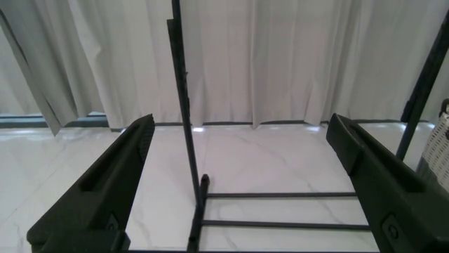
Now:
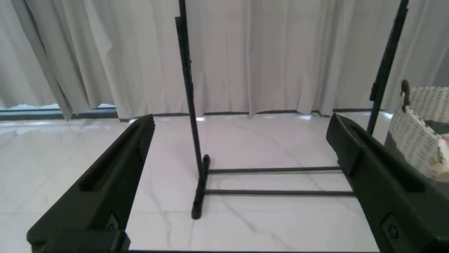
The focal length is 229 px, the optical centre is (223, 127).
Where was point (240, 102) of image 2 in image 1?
[243, 111]
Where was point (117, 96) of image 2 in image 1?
[107, 104]
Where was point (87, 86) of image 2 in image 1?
[74, 93]
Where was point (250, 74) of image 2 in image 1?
[255, 82]
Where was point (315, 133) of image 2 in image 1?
[325, 147]
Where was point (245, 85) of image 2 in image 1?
[249, 93]
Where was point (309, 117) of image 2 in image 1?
[318, 129]
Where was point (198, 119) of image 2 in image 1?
[195, 129]
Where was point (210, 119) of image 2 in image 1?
[209, 129]
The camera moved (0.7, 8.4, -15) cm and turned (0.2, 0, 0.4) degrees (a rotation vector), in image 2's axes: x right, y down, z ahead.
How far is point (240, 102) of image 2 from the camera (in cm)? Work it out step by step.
In image 1: (243, 111)
Lens distortion: small
Without the rotation = (243, 111) rotated by (-0.2, 0, -0.4) degrees = (243, 112)
Parallax in y = 112 − 102 = 10 px
Pixels from centre = 112 − 127 = -15 px
Depth = (focal length × move down − pixels from centre × move ahead) / parallax = (229 × 8.4 − (-15) × (-15)) / 10 = (1923.6 − 225) / 10 = 1698.6 / 10 = 169.9 cm
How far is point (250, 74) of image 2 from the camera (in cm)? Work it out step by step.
In image 1: (255, 82)
Lens distortion: small
Without the rotation = (255, 82) rotated by (-0.2, 0, -0.4) degrees = (255, 83)
Parallax in y = 83 − 74 = 9 px, too small to triangulate
Estimated depth ≈ 158.3 cm
